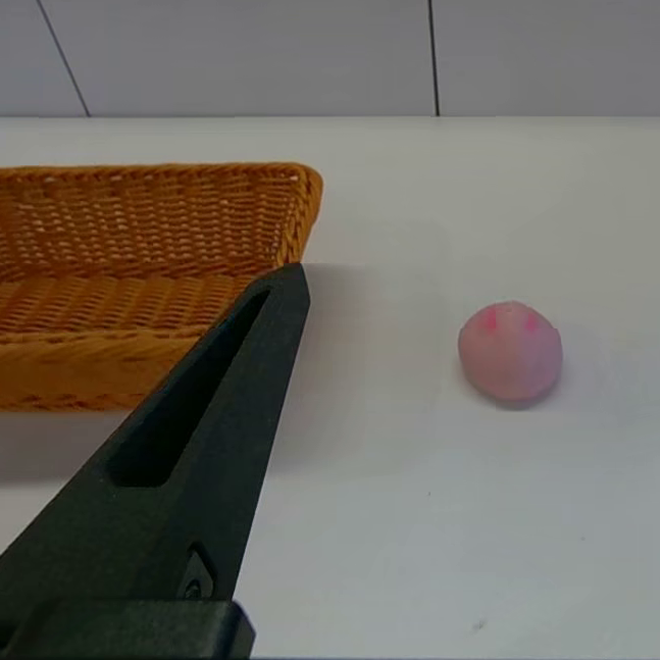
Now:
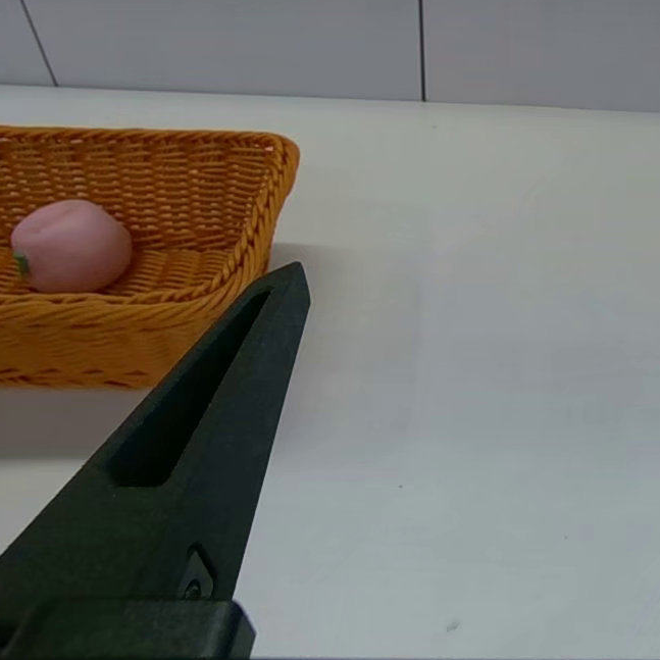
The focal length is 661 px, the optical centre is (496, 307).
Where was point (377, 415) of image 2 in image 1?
[404, 429]
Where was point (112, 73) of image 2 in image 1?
[140, 102]
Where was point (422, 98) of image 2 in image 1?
[438, 112]
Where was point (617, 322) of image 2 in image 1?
[629, 331]
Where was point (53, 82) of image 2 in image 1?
[86, 112]
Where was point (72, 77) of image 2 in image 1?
[104, 107]
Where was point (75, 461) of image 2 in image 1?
hidden
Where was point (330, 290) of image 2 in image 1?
[352, 307]
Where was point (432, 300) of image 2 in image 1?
[451, 315]
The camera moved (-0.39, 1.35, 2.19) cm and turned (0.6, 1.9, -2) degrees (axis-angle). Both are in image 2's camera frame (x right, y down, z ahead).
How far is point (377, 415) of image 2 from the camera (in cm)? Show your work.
Same point in image 1: (404, 429)
Lens distortion: small
Without the rotation = (404, 429) rotated by (-0.6, -1.9, 2) degrees = (377, 433)
Shift in y = 433 - 415 = 18 px
Pixels from centre = 433 - 307 = 126 px
Depth = (focal length * move down - pixels from centre * move ahead) / shift = (661 * 1.35 - 126 * 2.19) / 18 = (892.35 - 275.94) / 18 = 616.41 / 18 = 34.2 cm
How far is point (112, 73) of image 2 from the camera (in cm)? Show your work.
Same point in image 1: (140, 102)
Lens distortion: small
Without the rotation = (140, 102) rotated by (-0.6, -1.9, 2) degrees = (120, 93)
Shift in y = 93 - 73 = 20 px
Pixels from centre = 93 - 307 = -214 px
Depth = (focal length * move down - pixels from centre * move ahead) / shift = (661 * 1.35 - (-214) * 2.19) / 20 = (892.35 - (-468.66)) / 20 = 1361.01 / 20 = 68.1 cm
